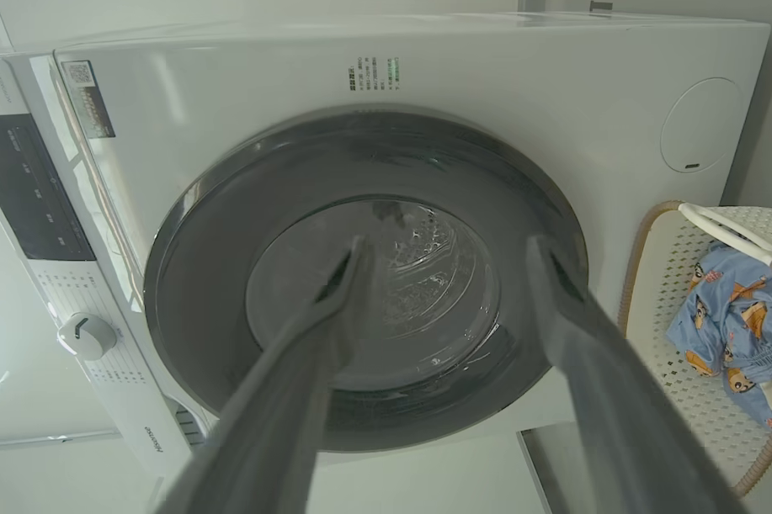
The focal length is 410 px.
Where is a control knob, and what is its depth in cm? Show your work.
Pixel: (88, 335)
Edge pixels: (66, 320), (107, 351)
Apparent size = sqrt((107 - 66)^2 + (351 - 320)^2) = 51 px
Actual size: about 5.3 cm
Depth = focal length * actual size / apparent size = 410 * 5.3 / 51 = 42.6 cm
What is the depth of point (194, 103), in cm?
34.7
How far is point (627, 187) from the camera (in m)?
0.468
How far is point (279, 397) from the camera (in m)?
0.065
